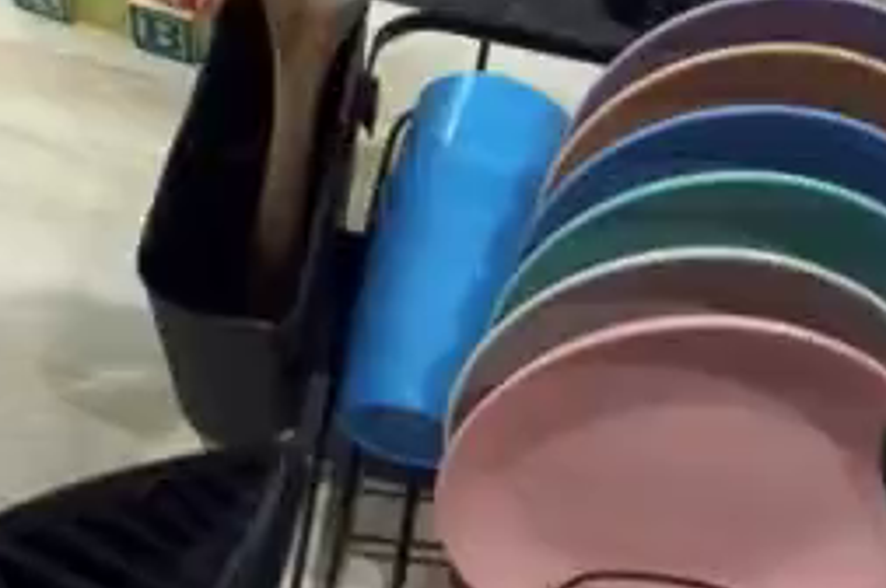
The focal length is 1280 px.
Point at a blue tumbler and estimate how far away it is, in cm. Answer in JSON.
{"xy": [439, 253], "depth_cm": 48.0}
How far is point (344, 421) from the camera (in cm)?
47.1
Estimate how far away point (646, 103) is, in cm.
45.2
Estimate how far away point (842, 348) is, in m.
0.390
